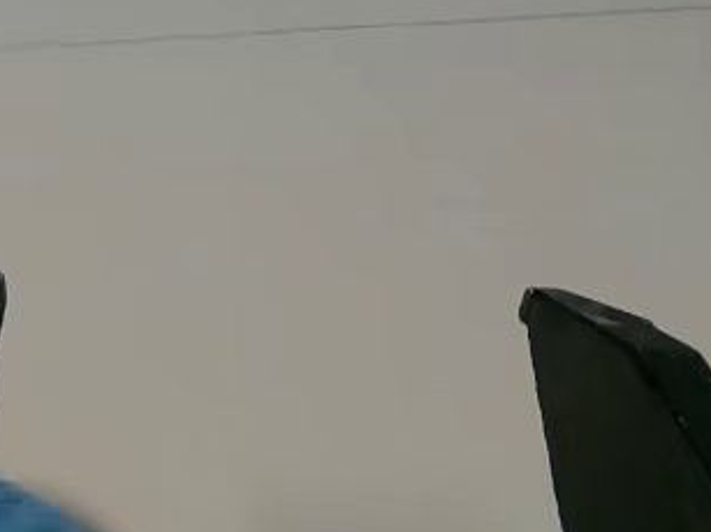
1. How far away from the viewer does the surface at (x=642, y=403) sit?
Approx. 10.1 centimeters.
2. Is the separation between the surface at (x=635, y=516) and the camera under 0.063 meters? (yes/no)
No.
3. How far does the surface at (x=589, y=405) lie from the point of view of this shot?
Approx. 11.2 centimeters.
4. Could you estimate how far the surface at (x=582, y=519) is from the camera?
Approx. 11.3 centimeters.
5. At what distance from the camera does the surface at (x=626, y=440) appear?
Approx. 10.4 centimeters.
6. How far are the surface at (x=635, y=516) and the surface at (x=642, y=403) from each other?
Approx. 1.2 centimeters.
